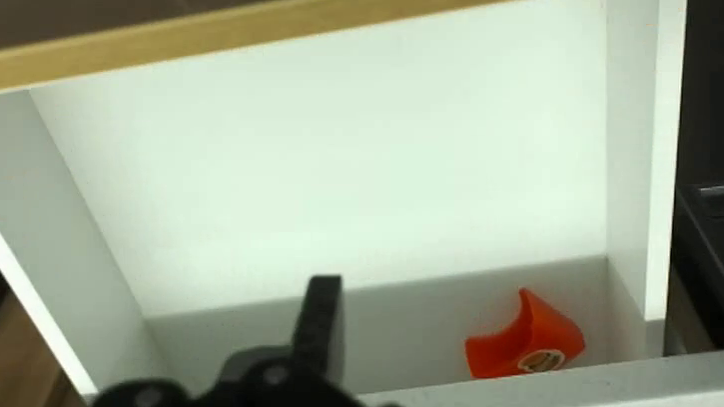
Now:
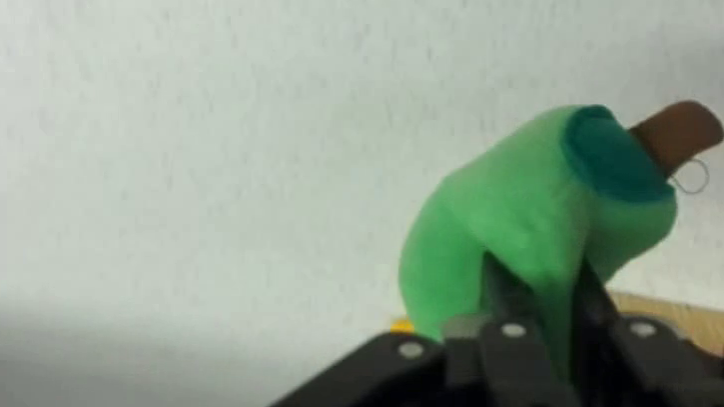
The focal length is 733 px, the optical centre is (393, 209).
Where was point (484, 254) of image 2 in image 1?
moved
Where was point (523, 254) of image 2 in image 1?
moved
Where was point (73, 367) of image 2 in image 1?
out of view
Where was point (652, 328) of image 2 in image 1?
on the gripper
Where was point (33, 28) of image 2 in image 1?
out of view
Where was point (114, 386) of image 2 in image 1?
out of view
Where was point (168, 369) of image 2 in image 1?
out of view
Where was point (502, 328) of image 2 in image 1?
on the gripper
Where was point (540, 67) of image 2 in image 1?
out of view
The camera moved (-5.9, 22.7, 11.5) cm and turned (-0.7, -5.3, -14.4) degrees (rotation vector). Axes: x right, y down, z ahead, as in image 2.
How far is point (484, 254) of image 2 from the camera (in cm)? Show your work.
Same point in image 1: it moved, so can't triangulate
Depth ≈ 16.1 cm
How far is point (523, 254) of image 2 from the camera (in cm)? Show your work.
Same point in image 1: it moved, so can't triangulate
Depth ≈ 14.9 cm
